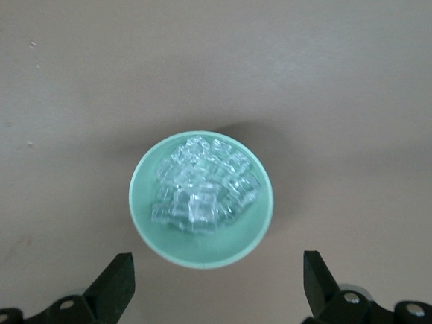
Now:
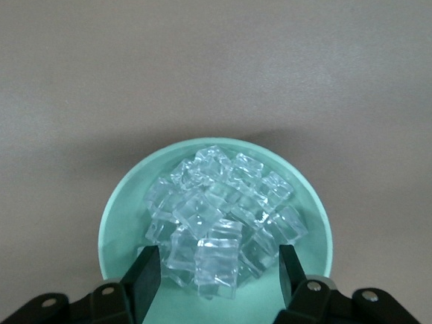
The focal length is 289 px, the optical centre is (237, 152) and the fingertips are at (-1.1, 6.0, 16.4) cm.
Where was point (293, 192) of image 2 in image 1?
[251, 163]
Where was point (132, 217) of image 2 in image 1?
[148, 184]
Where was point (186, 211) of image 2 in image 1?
[182, 178]
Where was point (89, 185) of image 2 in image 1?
[116, 165]
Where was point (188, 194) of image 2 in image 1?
[182, 167]
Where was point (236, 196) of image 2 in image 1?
[215, 168]
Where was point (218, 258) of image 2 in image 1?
[202, 204]
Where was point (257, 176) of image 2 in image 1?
[227, 154]
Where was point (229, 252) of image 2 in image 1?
[209, 200]
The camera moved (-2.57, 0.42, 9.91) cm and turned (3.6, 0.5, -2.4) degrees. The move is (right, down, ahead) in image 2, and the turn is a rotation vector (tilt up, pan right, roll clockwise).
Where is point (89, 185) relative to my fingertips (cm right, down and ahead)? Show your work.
In image 1: (116, 165)
Lens distortion: small
With the camera's turn undone = (116, 165) rotated by (-3.6, -0.5, 2.4) degrees = (112, 178)
Shift in x = 112 - 89 = 23 px
Pixels from centre = 112 - 237 = -125 px
Depth = (focal length * move right - pixels from centre * move ahead) / shift = (289 * (-2.57) - (-125) * 9.91) / 23 = (-742.73 - (-1238.75)) / 23 = 496.02 / 23 = 21.6 cm
Right of the camera = (x - centre x) * depth / focal length = (89 - 237) * 21.6 / 289 = -11.1 cm
Down from the camera = (y - centre y) * depth / focal length = (185 - 152) * 21.6 / 289 = 2.5 cm
From the fingertips = (right, down, depth) - fingertips = (-11.1, 2.5, 21.6) - (-1.1, 6.0, 16.4) = (-10.0, -3.5, 5.2) cm
Is that point where the fingertips would close? no
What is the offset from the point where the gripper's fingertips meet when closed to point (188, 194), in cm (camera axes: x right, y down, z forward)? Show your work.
In image 1: (182, 167)
Lens distortion: small, but the parallax is too slight for a reliable depth
Depth by eye ~ 18.5 cm
Right of the camera = (x - centre x) * depth / focal length = (188 - 237) * 18.5 / 289 = -3.1 cm
Down from the camera = (y - centre y) * depth / focal length = (194 - 152) * 18.5 / 289 = 2.7 cm
From the fingertips = (right, down, depth) - fingertips = (-3.1, 2.7, 18.5) - (-1.1, 6.0, 16.4) = (-2.0, -3.3, 2.1) cm
Is that point where the fingertips would close? no
